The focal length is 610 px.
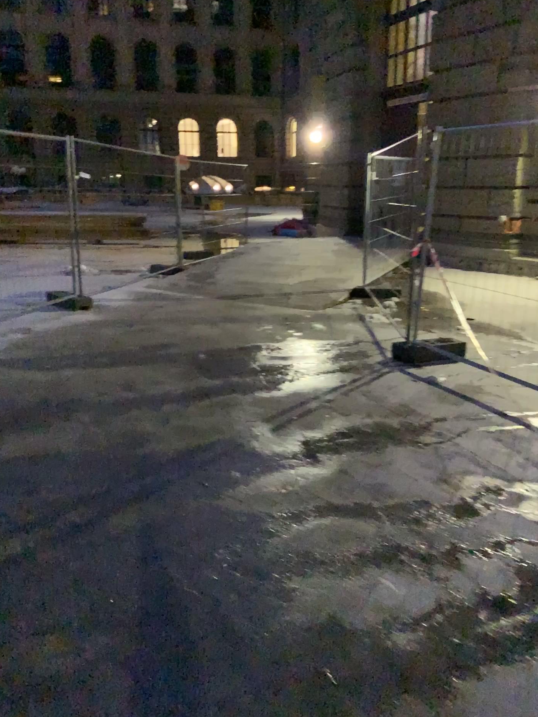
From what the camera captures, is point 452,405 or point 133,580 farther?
point 452,405

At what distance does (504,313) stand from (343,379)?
4.22 feet

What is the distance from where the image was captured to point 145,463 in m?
3.34

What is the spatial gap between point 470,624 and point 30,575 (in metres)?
1.64

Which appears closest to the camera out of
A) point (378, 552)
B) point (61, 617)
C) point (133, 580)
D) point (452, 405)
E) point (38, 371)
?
point (61, 617)

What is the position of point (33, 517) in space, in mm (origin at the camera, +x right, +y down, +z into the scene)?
(-1060, 717, 2763)

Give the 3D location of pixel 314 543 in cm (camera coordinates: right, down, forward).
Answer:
(20, 79, 264)

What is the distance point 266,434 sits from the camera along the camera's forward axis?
3776mm

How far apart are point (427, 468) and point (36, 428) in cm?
233

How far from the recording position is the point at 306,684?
1884mm

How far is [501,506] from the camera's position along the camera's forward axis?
9.72 feet

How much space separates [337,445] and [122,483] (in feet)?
4.15

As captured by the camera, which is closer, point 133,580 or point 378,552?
point 133,580

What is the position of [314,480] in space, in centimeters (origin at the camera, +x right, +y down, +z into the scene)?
(24, 64, 320)

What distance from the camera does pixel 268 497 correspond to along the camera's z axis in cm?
301

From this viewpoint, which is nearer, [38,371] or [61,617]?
[61,617]

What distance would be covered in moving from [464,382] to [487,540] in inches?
89.6

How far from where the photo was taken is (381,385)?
4.66 meters

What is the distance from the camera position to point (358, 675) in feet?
6.31

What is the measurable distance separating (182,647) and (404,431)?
7.21ft

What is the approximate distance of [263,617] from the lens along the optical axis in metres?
2.16

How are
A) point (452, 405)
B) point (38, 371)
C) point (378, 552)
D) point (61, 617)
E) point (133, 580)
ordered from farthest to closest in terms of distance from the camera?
point (38, 371) > point (452, 405) > point (378, 552) > point (133, 580) > point (61, 617)

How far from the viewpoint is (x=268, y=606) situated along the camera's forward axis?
7.29ft
